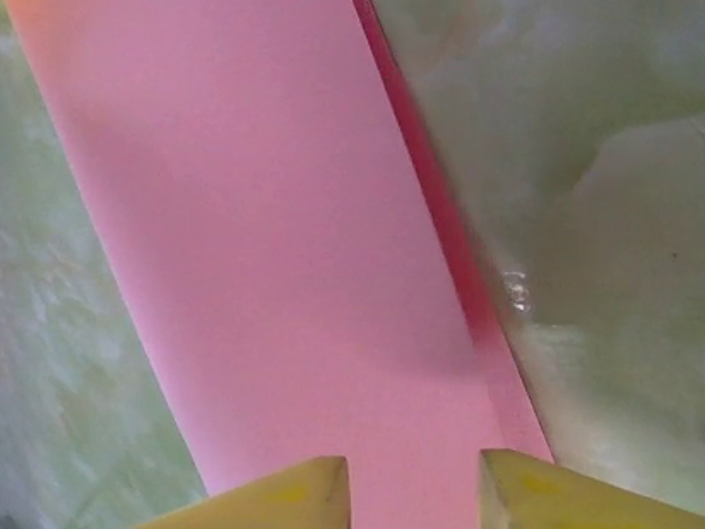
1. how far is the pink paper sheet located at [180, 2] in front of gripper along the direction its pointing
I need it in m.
Approx. 0.054 m.
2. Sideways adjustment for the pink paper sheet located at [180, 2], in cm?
4.1 cm left.
